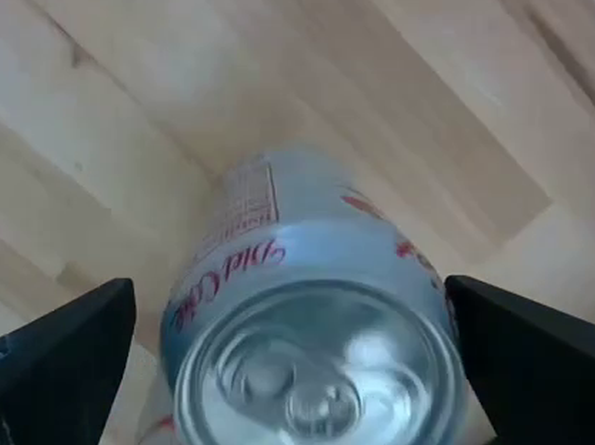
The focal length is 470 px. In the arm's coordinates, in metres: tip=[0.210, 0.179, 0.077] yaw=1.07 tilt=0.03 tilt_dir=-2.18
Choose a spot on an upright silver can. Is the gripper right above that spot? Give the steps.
Upright silver can: pixel (311, 354)
Where the gripper would land: (298, 303)
Error right in the picture ≈ 0.001 m
Error up in the picture ≈ 0.004 m
Picture right, in the arm's axes = (cos(yaw), sin(yaw)) = (cos(1.07), sin(1.07)) = (0.480, 0.877)
Picture up, in the arm's axes = (-sin(yaw), cos(yaw)) = (-0.877, 0.480)
Move = error right × picture right + error up × picture up = 0.001 × (0.480, 0.877) + 0.004 × (-0.877, 0.480) = (-0.003, 0.003) m
New position = tip + move = (0.210, 0.179) + (-0.003, 0.003) = (0.207, 0.182) m
Distance to move = √((-0.003)² + 0.003²) = 0.004 m
Lined up (within 0.02 m)? 0.004 < 0.02, so yes
